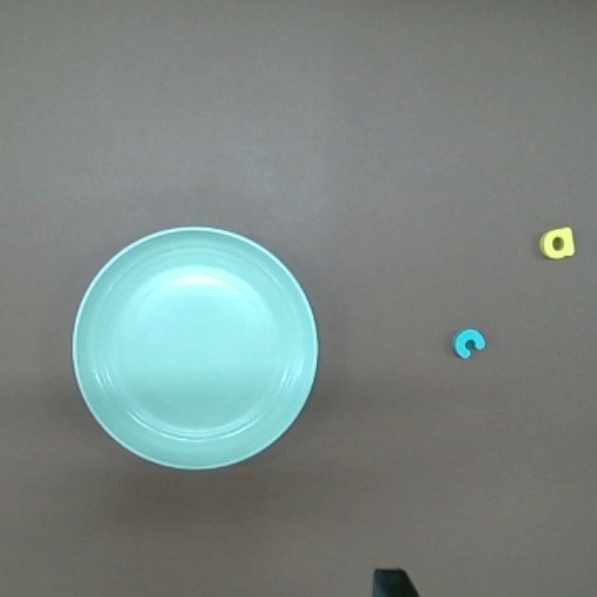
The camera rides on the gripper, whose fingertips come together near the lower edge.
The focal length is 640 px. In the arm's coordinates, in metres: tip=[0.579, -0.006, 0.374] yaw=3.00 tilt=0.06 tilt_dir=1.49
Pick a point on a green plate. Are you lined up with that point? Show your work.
Green plate: at (193, 325)
Going straight down, the gripper lands at: (212, 351)
Error right in the picture ≈ -0.015 m
Error up in the picture ≈ 0.022 m
Picture right, in the arm's axes = (cos(yaw), sin(yaw)) = (cos(3.00), sin(3.00)) = (-0.990, 0.141)
Picture up, in the arm's axes = (-sin(yaw), cos(yaw)) = (-0.141, -0.990)
Move = error right × picture right + error up × picture up = -0.015 × (-0.990, 0.141) + 0.022 × (-0.141, -0.990) = (0.012, -0.024) m
Goal = tip + move = (0.579, -0.006) + (0.012, -0.024) = (0.591, -0.030) m
Length of the move = √(0.012² + (-0.024)²) = 0.027 m
Lined up (within 0.02 m)? 0.027 ≥ 0.02, so no
